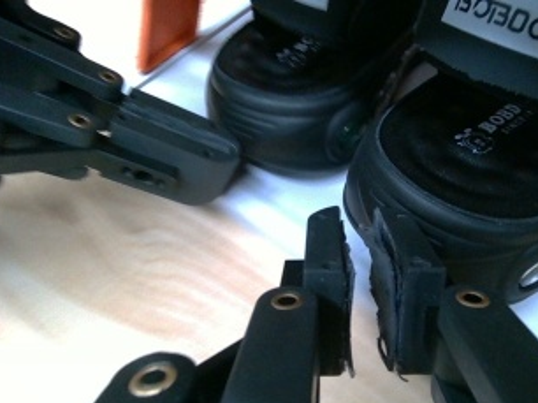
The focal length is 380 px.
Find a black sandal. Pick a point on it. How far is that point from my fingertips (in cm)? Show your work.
Where the fingertips would meet: at (356, 233), depth ≈ 11.2 cm
Black sandal: at (306, 65), depth ≈ 14.2 cm
Forward = object depth - fingertip depth = 14.2 - 11.2 = 3.0 cm
Right of the fingertips ≈ -1.6 cm
Down from the fingertips ≈ -6.0 cm
Total distance = sqrt(forward^2 + right^2 + down^2) = sqrt(3.0^2 + (-1.6)^2 + (-6.0)^2) = 6.9 cm
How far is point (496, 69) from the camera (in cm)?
9.3
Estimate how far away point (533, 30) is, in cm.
8.6
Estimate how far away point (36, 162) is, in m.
0.105
